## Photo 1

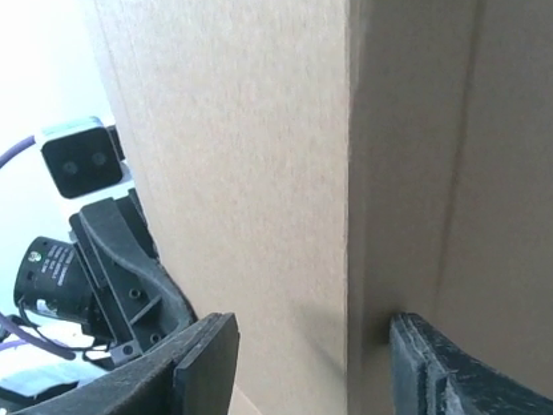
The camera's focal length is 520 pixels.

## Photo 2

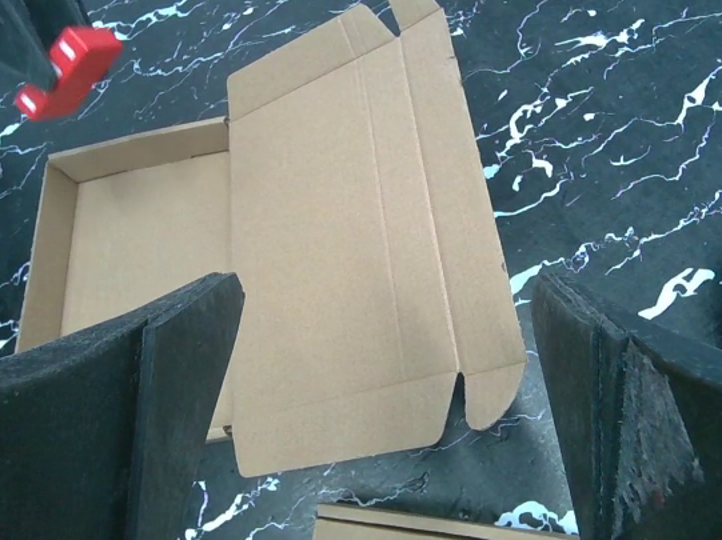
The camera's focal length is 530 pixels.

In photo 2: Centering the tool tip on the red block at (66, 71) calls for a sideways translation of 167 mm to the left.
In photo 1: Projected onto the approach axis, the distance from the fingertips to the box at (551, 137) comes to 25 mm.
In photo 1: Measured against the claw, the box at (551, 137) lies right.
